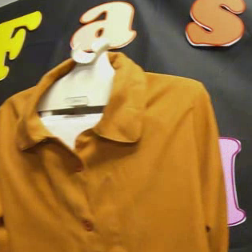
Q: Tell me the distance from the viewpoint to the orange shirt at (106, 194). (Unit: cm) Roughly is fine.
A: 38
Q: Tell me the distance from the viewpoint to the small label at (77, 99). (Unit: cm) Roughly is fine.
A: 43
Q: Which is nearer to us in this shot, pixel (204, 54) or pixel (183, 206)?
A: pixel (183, 206)
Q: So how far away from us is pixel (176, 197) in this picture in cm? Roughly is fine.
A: 35
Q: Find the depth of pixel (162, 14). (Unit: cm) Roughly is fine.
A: 87
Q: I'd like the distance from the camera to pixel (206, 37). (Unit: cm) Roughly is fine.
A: 83
